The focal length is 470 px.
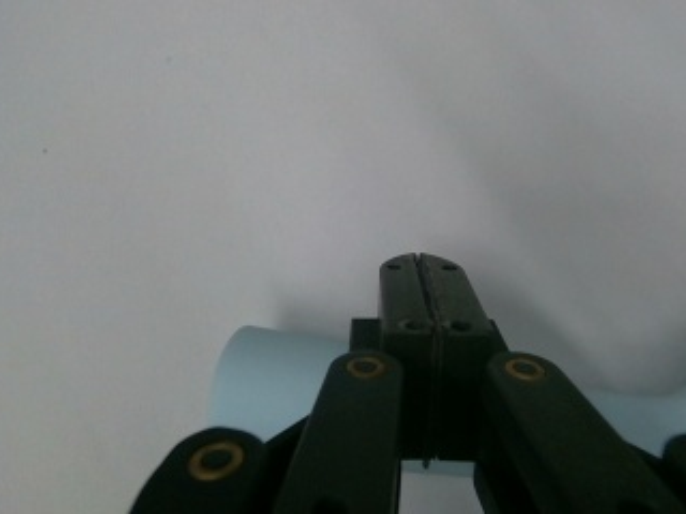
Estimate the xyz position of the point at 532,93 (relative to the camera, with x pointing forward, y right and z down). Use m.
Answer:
(0.129, 0.054, -0.047)

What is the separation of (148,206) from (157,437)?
0.069 m

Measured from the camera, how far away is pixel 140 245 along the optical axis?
147 mm

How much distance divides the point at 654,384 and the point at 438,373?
6.7 centimetres

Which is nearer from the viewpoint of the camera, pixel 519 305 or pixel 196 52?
pixel 519 305

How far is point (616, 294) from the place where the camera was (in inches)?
4.49

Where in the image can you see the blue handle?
(271, 375)

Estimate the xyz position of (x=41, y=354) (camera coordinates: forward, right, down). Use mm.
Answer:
(148, -92, 30)

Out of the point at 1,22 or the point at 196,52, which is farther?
the point at 1,22

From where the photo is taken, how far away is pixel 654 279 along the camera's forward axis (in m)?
0.113

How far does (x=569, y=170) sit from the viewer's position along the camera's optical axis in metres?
0.122

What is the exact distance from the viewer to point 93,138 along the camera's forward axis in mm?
158

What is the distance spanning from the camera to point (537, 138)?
0.413ft

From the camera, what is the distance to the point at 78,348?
14.5cm

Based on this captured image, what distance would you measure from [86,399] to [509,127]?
0.146m

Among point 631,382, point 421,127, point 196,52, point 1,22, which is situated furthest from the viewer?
point 1,22

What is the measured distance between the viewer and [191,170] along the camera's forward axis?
0.148m

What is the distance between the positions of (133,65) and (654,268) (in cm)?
17.0
